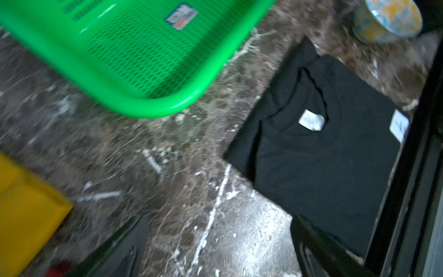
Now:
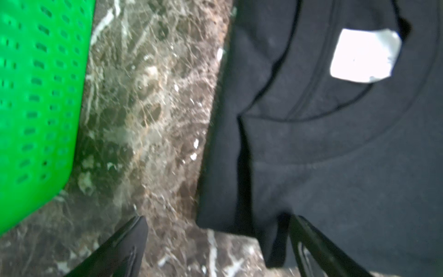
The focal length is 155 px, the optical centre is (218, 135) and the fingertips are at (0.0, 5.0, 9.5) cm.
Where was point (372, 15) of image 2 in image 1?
[317, 109]
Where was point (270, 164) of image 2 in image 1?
[268, 141]
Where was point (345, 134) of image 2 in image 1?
[300, 146]
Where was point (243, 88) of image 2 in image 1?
[265, 111]
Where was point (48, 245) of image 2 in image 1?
[145, 137]
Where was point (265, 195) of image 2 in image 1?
[263, 153]
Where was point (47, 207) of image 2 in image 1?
[156, 120]
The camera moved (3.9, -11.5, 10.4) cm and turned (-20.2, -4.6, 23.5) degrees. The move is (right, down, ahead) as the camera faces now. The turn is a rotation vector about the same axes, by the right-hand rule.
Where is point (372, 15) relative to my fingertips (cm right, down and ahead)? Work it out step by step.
Match in image 1: (317, 109)
Lens distortion: small
Without the rotation = (317, 109) rotated by (20.2, 4.6, -23.5) degrees = (321, -9)
Parallax in x = 321 − 372 = -51 px
Pixels from centre = 321 − 218 = 103 px
Depth = (focal length × move right − pixels from centre × move ahead) ÷ parallax = (155 × 3.9 − 103 × 10.4) ÷ (-51) = (604.5 − 1071.2) ÷ (-51) = -466.7 ÷ (-51) = 9.2 cm
Right of the camera ≈ 9.2 cm
Down from the camera ≈ -6.6 cm
Offset = (right, down, depth) − fingertips = (9.2, -6.6, 9.2) − (0.0, 5.0, 9.5) = (9.2, -11.6, -0.3) cm
Between the fingers? no
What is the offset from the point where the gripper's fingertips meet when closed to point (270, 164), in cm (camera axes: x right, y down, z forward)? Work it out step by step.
Match in image 1: (268, 141)
Lens distortion: small
Without the rotation = (268, 141) rotated by (20.2, 4.6, -23.5) degrees = (272, 59)
Parallax in y = 59 − 164 = -105 px
Pixels from centre = 59 − 135 = -76 px
Depth = (focal length × move down − pixels from centre × move ahead) ÷ parallax = (155 × (-11.5) − (-76) × 10.4) ÷ (-105) = (-1782.5 − (-790.4)) ÷ (-105) = -992.1 ÷ (-105) = 9.4 cm
Right of the camera = (x − centre x) × depth ÷ focal length = (270 − 218) × 9.4 ÷ 155 = 3.2 cm
Down from the camera = (y − centre y) × depth ÷ focal length = (164 − 135) × 9.4 ÷ 155 = 1.8 cm
Offset = (right, down, depth) − fingertips = (3.2, 1.8, 9.4) − (0.0, 5.0, 9.5) = (3.2, -3.2, -0.1) cm
Between the fingers? no
